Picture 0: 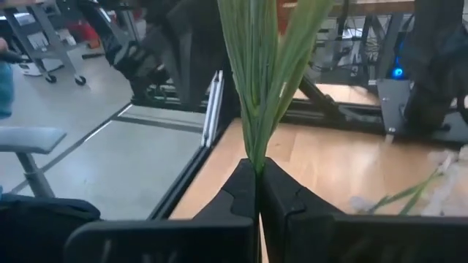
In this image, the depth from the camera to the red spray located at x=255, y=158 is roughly 102 millimetres.
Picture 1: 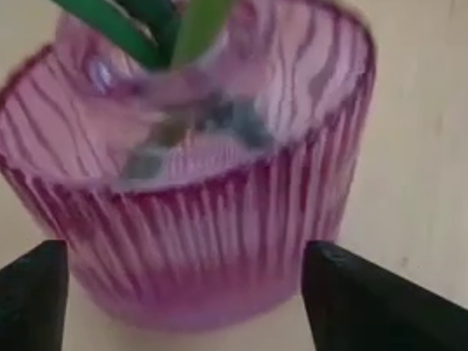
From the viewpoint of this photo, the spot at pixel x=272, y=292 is 135 millimetres away.
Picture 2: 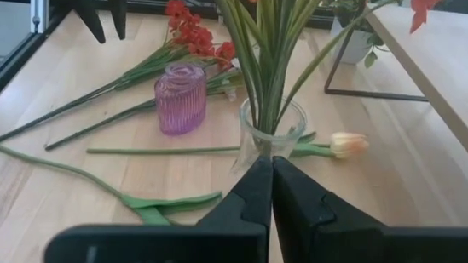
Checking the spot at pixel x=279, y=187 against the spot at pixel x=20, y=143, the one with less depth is the spot at pixel x=279, y=187.
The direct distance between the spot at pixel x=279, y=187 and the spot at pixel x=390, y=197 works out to 291 millimetres.
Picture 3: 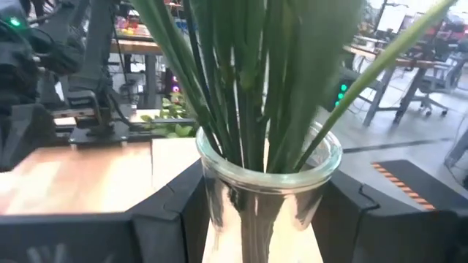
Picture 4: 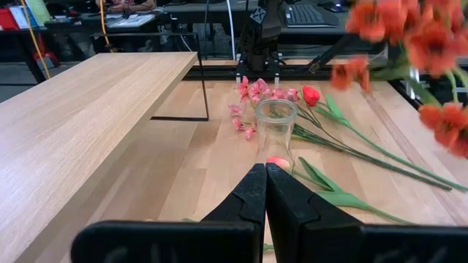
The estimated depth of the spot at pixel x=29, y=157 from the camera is 199 millimetres.
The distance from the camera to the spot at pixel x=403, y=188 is 341 millimetres.
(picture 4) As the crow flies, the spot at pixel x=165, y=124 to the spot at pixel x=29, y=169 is 324 millimetres.
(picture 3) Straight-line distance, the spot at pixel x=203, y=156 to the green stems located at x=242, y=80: 26 millimetres.
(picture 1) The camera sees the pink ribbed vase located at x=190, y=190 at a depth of 97 millimetres.
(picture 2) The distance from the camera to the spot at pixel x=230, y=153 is 338 millimetres.
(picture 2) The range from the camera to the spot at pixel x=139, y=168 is 309 millimetres.
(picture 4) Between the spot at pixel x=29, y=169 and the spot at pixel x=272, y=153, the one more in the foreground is the spot at pixel x=29, y=169.
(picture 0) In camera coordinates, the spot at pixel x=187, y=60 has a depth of 173 millimetres.
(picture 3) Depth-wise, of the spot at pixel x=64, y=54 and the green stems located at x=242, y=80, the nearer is the green stems located at x=242, y=80.
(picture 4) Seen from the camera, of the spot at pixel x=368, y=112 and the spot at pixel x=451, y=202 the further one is the spot at pixel x=368, y=112.
